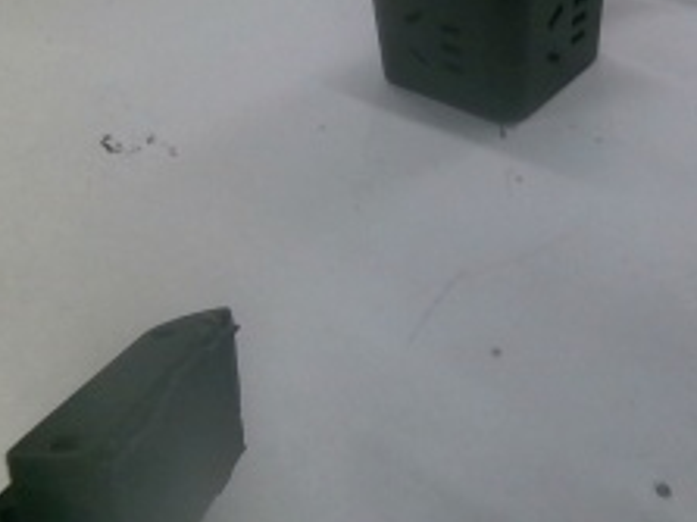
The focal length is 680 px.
Q1. As seen in the photo, which lies farther from the camera: pixel (304, 348) or the cube located at (489, 20)?
A1. cube located at (489, 20)

Q2. If you measured from the camera, how much farther would pixel (617, 154) be than pixel (248, 479) (centimetres)? Leave out the unit.
A2. 5.2

Q3. how far away is pixel (270, 232) from the camera in this shot
Use centimetres. Leave out the unit.
A3. 19.6

Q4. Next, the distance between pixel (617, 154) and the cube located at (489, 20). Use centimetres. Leave out the unit.
A4. 5.4

Q5. How far is pixel (270, 232) to pixel (248, 479) (centimetres)? Leave out the unit.
A5. 7.6

Q6. dist pixel (401, 20) to pixel (7, 329) (centimetres)? Leave out the unit.
A6. 14.3

Q7. What's the z-distance of pixel (401, 20) from the camera (centimetres)? Leave out the unit.
A7. 21.7

Q8. How far from the camera would you say pixel (7, 329) is (centimetres)? Leave out the unit.
A8. 18.8

